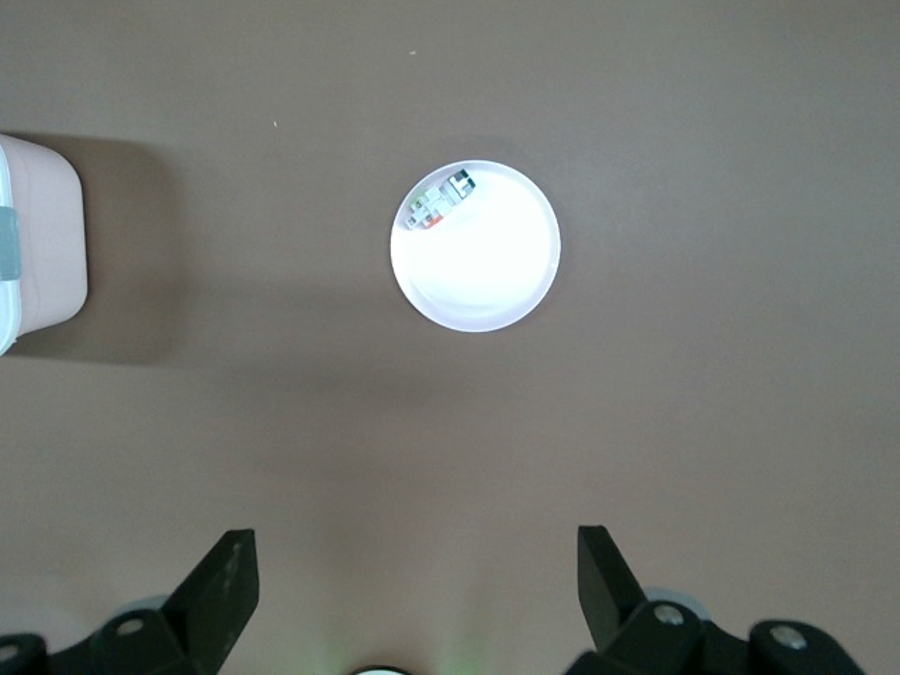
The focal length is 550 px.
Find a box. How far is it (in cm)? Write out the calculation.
Position in the image: (35, 239)
Edge pixels: (44, 146), (44, 326)
Size in pixels = 326 - 146 = 180 px
True size ≈ 18.7 cm
Distance from the camera = focal length · true size / size in pixels = 550 · 18.7 / 180 = 57.1 cm
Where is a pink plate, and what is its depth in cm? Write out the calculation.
Position in the image: (492, 281)
Edge pixels: (475, 161), (475, 332)
Size in pixels = 332 - 161 = 171 px
True size ≈ 18.6 cm
Distance from the camera = focal length · true size / size in pixels = 550 · 18.6 / 171 = 59.8 cm
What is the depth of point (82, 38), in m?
0.583
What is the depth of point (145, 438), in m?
0.668
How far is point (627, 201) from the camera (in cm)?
59.3
